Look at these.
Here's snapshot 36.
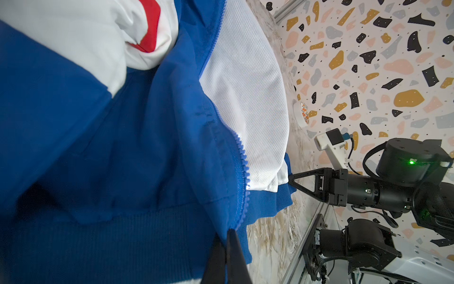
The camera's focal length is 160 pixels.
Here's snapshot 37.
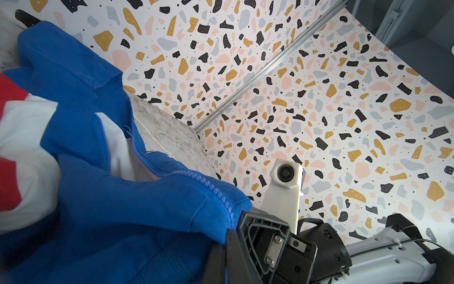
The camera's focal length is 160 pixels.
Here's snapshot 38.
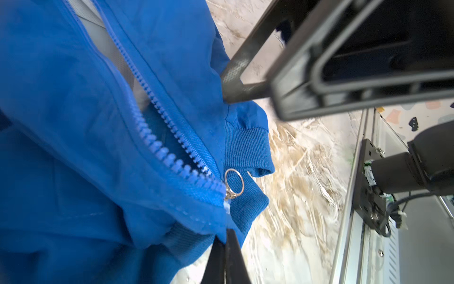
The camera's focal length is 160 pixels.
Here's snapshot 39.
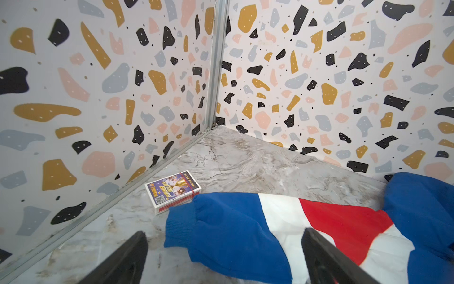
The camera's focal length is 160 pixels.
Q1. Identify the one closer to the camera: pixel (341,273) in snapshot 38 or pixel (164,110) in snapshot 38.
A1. pixel (164,110) in snapshot 38

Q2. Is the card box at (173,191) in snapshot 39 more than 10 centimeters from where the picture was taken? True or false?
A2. true

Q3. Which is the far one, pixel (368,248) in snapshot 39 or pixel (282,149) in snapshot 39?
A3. pixel (282,149) in snapshot 39

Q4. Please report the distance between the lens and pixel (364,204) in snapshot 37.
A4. 62.9 centimeters

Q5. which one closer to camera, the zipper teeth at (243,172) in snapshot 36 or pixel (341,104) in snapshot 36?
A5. the zipper teeth at (243,172) in snapshot 36

